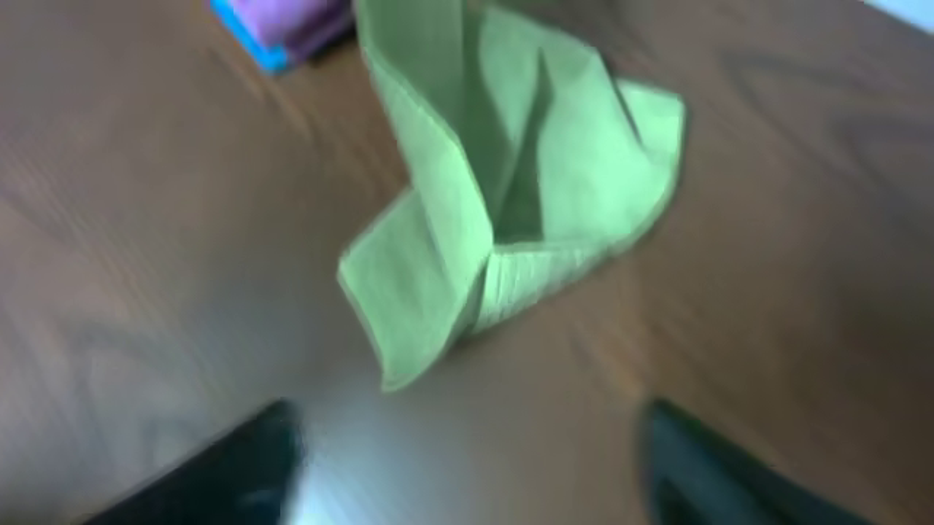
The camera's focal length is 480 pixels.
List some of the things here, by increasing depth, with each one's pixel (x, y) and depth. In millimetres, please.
green cloth: [530, 165], 317 mm
purple cloth: [315, 37], 359 mm
blue cloth: [276, 60], 374 mm

